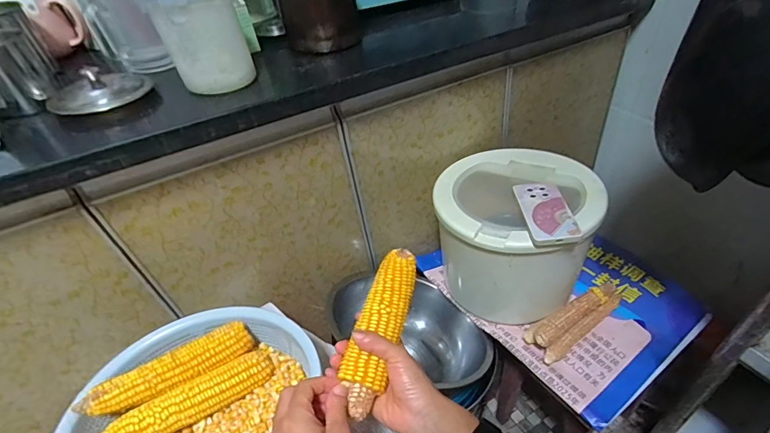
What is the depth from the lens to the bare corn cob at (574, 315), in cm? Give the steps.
Opposite edges: (533, 342), (612, 283)
True size parallel to the image plane ≈ 17.6 cm
Apparent size = √((612 - 533)² + (342 - 283)²) = 99 px
Focal length ≈ 410 px
Depth = focal length · true size / apparent size = 410 · 17.6 / 99 = 72.9 cm
